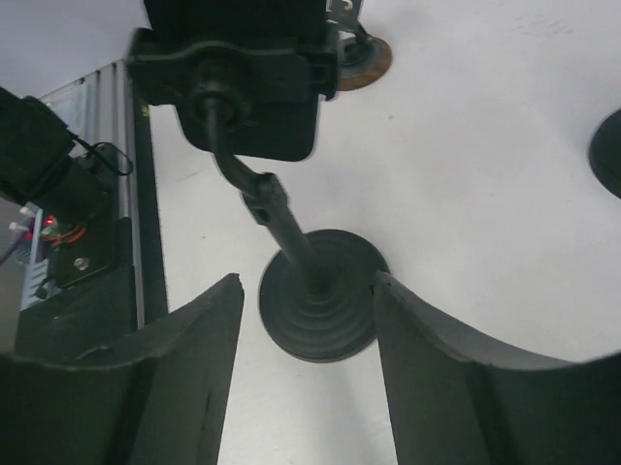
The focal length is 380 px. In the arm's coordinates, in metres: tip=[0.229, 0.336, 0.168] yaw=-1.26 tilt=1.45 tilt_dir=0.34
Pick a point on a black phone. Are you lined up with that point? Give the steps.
Black phone: pixel (278, 130)
Going straight down, the gripper lands at: (368, 371)
Offset right in the image ≈ -0.013 m
Offset up in the image ≈ 0.082 m
Image right, in the arm's axes = (cos(yaw), sin(yaw)) = (cos(-1.26), sin(-1.26)) = (0.306, -0.952)
Image up, in the arm's axes = (-sin(yaw), cos(yaw)) = (0.952, 0.306)
Move = offset right × image right + offset up × image up = -0.013 × (0.306, -0.952) + 0.082 × (0.952, 0.306) = (0.074, 0.037) m
Target = tip + move = (0.229, 0.336) + (0.074, 0.037) = (0.303, 0.373) m
Length of the move = √(0.074² + 0.037²) = 0.083 m
Lined up (within 0.02 m)? 0.083 ≥ 0.02, so no
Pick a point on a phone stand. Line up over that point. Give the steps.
Phone stand: pixel (365, 53)
Going straight down, the gripper lands at: (368, 371)
Offset right in the image ≈ 0.029 m
Offset up in the image ≈ 0.353 m
Image right, in the arm's axes = (cos(yaw), sin(yaw)) = (cos(-1.26), sin(-1.26)) = (0.306, -0.952)
Image up, in the arm's axes = (-sin(yaw), cos(yaw)) = (0.952, 0.306)
Move = offset right × image right + offset up × image up = 0.029 × (0.306, -0.952) + 0.353 × (0.952, 0.306) = (0.345, 0.080) m
Target = tip + move = (0.229, 0.336) + (0.345, 0.080) = (0.574, 0.416) m
Length of the move = √(0.345² + 0.080²) = 0.354 m
Lined up before the move (within 0.02 m)? 0.354 ≥ 0.02, so no
